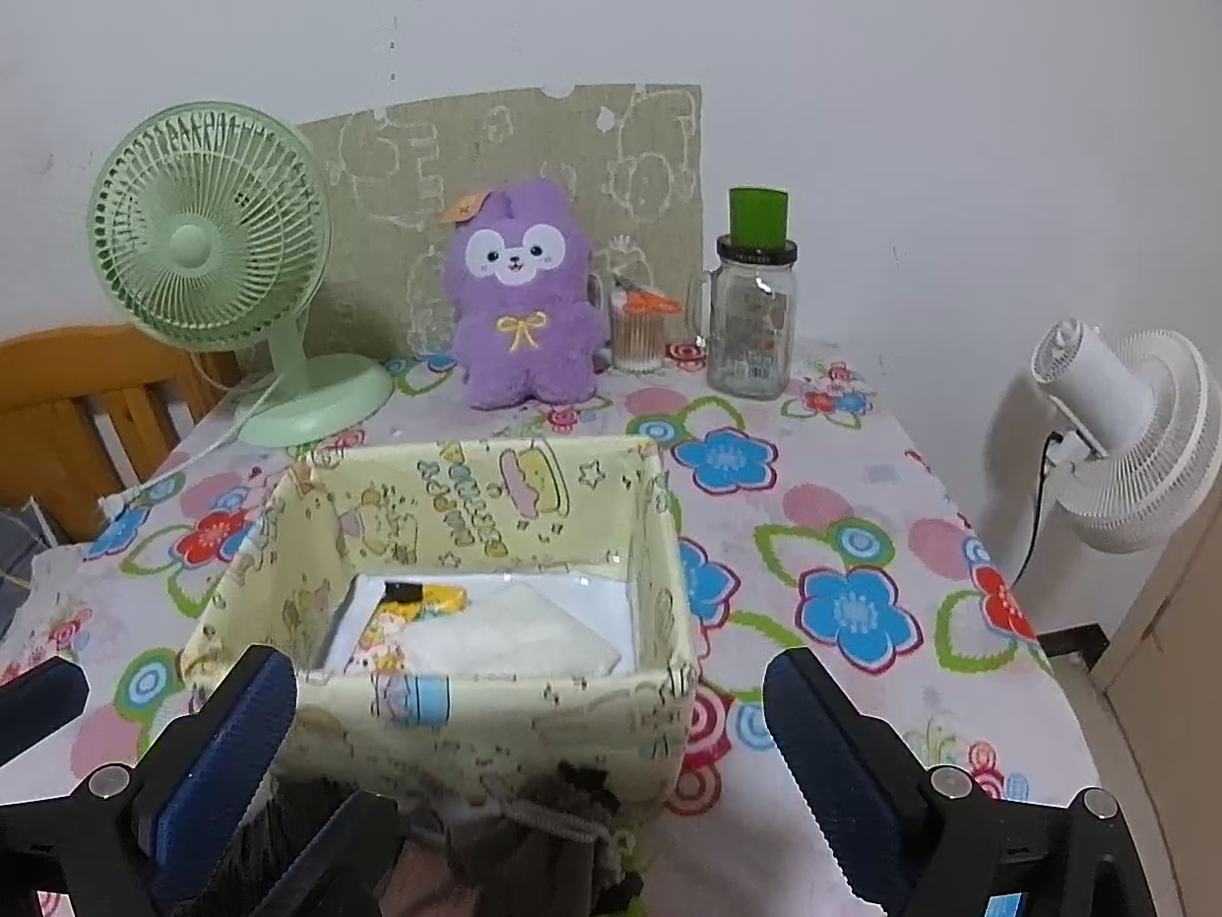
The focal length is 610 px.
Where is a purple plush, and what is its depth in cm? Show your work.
Location: (530, 332)
Edge pixels: (456, 305), (586, 286)
Apparent span = √((586 - 456)² + (305 - 286)²) = 131 px
True span ≈ 11.9 cm
Distance = focal length · true span / apparent span = 610 · 11.9 / 131 = 55.4 cm
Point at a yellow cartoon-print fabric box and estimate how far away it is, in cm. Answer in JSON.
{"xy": [584, 500], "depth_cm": 32.1}
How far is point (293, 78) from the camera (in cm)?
49.4
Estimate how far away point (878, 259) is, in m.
0.559
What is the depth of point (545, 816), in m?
0.185
